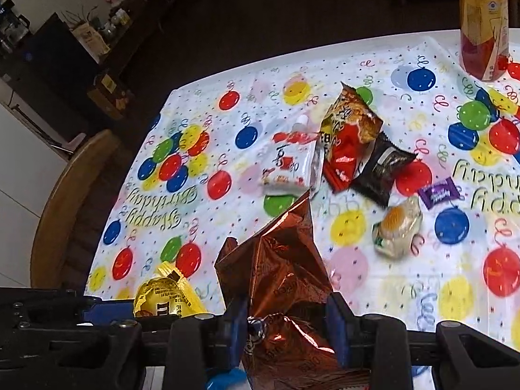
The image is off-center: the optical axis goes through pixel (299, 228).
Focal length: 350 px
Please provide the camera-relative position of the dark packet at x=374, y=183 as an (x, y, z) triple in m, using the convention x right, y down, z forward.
(0.095, -0.036, 0.380)
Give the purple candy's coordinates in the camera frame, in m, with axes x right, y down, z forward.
(0.168, -0.026, 0.358)
